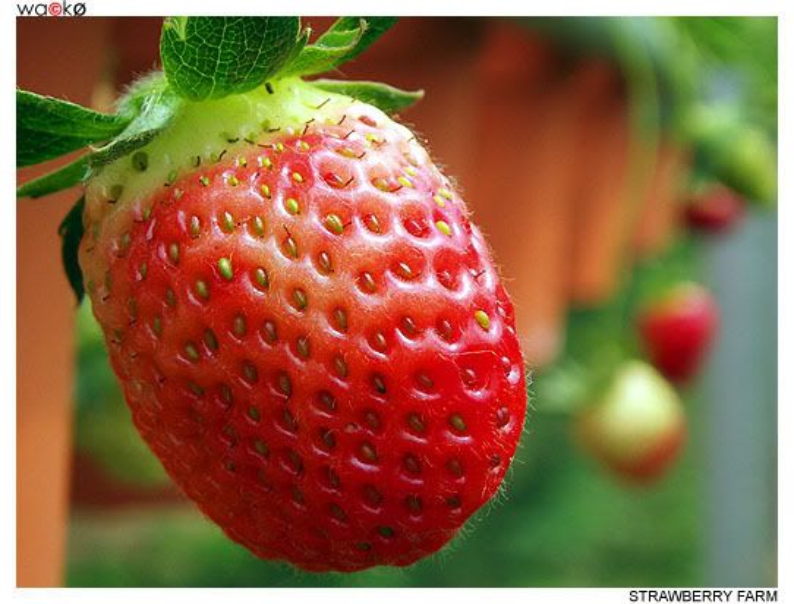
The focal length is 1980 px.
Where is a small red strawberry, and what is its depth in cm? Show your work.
Pixel: (308, 323)
Opposite edges: (176, 24), (431, 551)
Span in the image = sqrt((431 - 176)^2 + (551 - 24)^2) = 585 px
Physical span: about 4.2 cm
Distance = focal length * physical span / span in the image = 1980 * 4.2 / 585 = 14.2 cm
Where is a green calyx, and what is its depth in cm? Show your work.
Pixel: (192, 84)
Opposite edges: (16, 145), (394, 19)
Span in the image = sqrt((394 - 16)^2 + (145 - 19)^2) = 398 px
Physical span: about 2.8 cm
Distance = focal length * physical span / span in the image = 1980 * 2.8 / 398 = 13.9 cm
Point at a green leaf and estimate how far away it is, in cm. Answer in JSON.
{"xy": [224, 53], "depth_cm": 13.6}
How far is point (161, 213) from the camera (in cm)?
14.3
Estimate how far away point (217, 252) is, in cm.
14.1
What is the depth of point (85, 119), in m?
0.14
